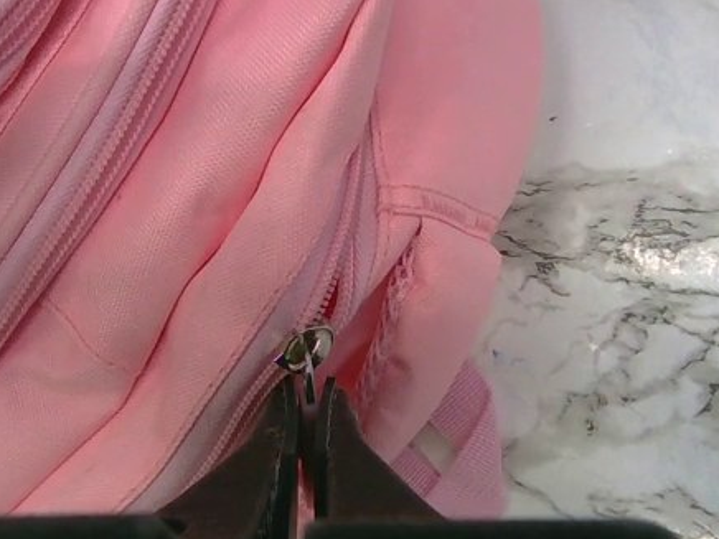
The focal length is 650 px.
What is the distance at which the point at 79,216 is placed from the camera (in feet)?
0.425

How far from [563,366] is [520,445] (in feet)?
0.098

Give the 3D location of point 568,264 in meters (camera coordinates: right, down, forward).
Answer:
(0.068, -0.001, 0.214)

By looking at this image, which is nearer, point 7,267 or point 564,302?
point 7,267

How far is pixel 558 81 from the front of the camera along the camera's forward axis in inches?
8.68

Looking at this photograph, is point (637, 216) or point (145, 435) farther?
point (637, 216)

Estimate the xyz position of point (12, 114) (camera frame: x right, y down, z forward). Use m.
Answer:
(-0.069, -0.031, 0.129)

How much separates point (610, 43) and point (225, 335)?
0.164 m

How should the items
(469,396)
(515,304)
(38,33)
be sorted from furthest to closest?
(515,304) → (469,396) → (38,33)

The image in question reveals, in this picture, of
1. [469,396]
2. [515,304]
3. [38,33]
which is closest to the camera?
[38,33]

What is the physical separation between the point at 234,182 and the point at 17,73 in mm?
50

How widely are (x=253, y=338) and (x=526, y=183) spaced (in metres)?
0.127

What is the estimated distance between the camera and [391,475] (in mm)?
92

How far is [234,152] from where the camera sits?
12.6 cm

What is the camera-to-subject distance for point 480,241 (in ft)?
0.541

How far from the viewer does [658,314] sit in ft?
0.671

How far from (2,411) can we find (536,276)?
0.528 ft

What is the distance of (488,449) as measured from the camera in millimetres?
199

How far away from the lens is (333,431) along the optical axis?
112 mm

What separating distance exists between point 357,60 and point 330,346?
58mm

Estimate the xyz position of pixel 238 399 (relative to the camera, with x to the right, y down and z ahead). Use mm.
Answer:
(-26, 28, 134)

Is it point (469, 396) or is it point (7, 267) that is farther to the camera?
point (469, 396)

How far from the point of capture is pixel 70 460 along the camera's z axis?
14.3 cm
